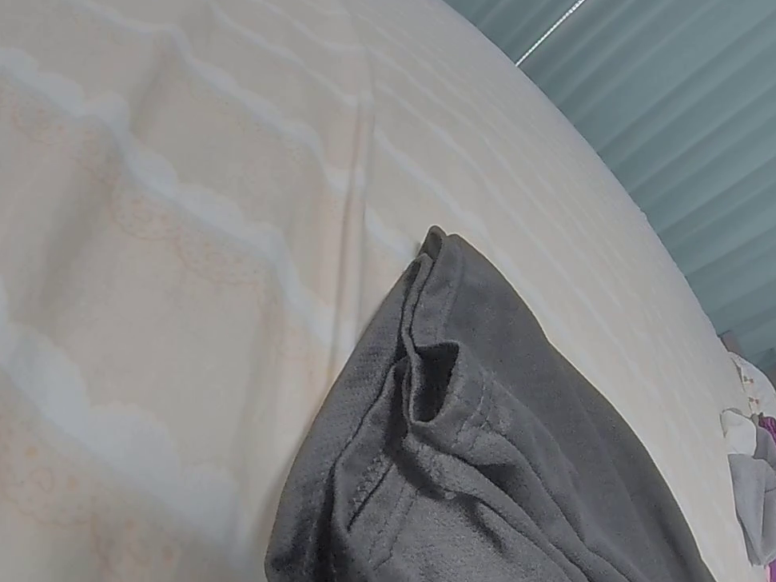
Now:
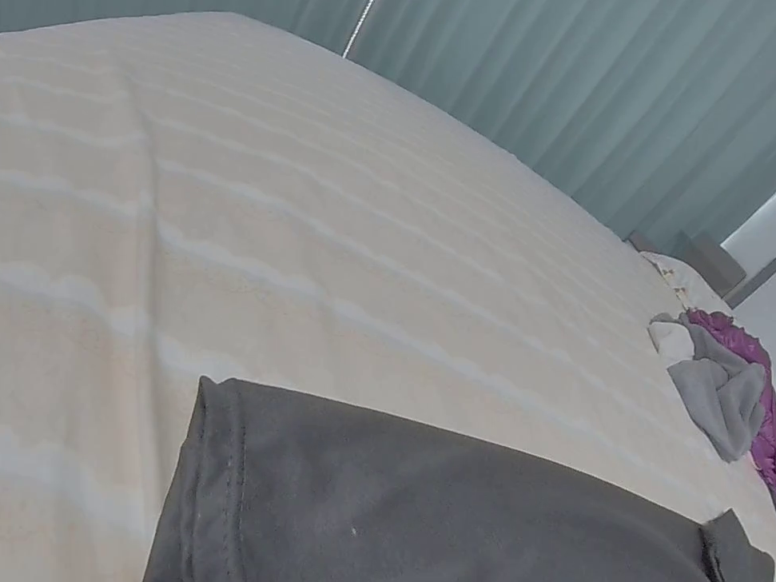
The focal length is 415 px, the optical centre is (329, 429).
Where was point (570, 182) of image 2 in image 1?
[686, 261]
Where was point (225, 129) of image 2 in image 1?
[423, 79]
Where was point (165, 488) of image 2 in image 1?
[352, 313]
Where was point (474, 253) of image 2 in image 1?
[602, 274]
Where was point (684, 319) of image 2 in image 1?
[755, 419]
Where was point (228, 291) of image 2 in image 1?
[420, 199]
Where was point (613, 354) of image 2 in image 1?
[689, 416]
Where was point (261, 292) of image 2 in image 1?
[444, 213]
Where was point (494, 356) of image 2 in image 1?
[604, 359]
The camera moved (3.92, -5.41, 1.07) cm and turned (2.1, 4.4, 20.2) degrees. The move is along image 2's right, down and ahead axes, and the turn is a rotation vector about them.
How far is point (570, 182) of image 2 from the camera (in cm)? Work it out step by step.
In image 1: (686, 261)
Lens distortion: too large to triangulate
Estimated depth: about 130.2 cm
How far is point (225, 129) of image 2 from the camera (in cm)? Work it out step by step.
In image 1: (423, 79)
Lens distortion: too large to triangulate
Estimated depth: about 30.8 cm
